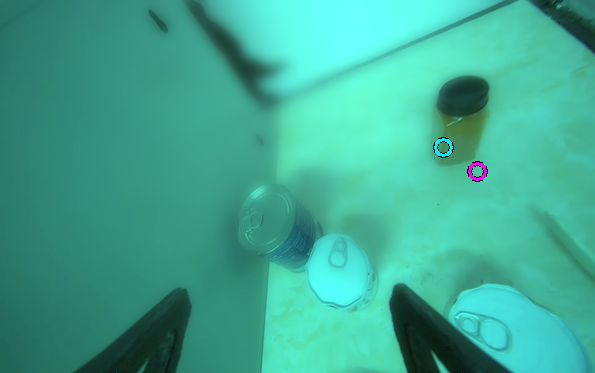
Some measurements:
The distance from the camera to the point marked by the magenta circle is twenty-seven centimetres.
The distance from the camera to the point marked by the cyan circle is twenty-six centimetres.
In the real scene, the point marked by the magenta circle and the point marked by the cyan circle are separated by six centimetres, point to point.
